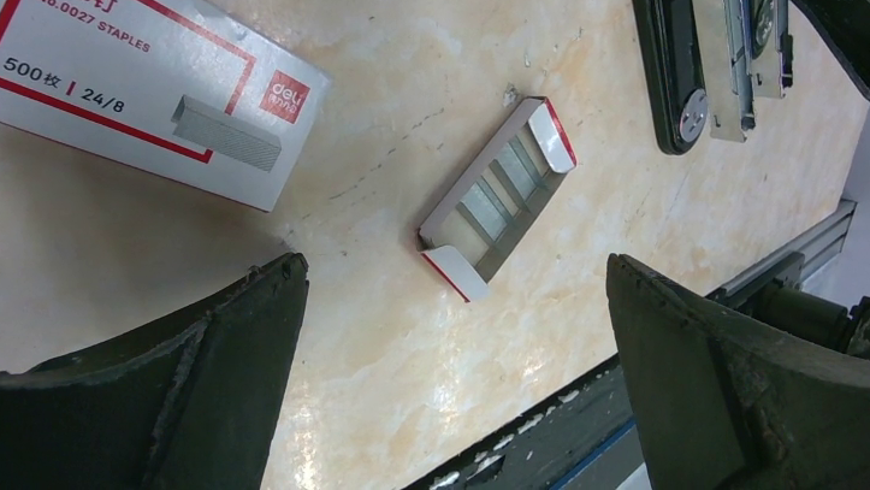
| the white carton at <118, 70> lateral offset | 66 mm left |
